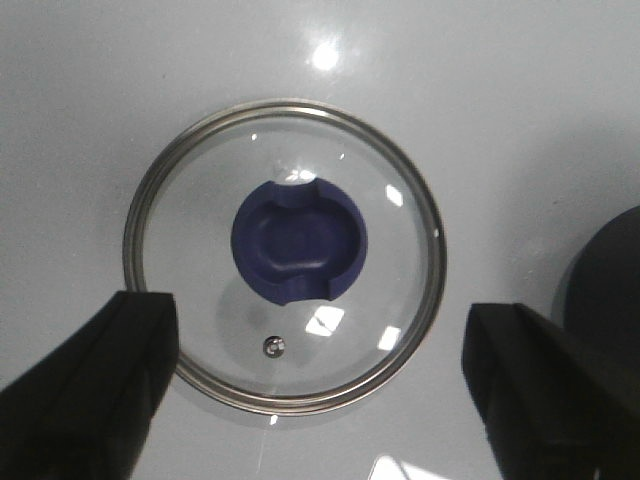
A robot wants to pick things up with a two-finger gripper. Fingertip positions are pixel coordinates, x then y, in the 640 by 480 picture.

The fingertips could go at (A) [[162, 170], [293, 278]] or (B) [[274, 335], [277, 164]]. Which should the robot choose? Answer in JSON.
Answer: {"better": "B", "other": "finger_hits_object"}

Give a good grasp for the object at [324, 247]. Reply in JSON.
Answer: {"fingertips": [[230, 192], [361, 297]]}

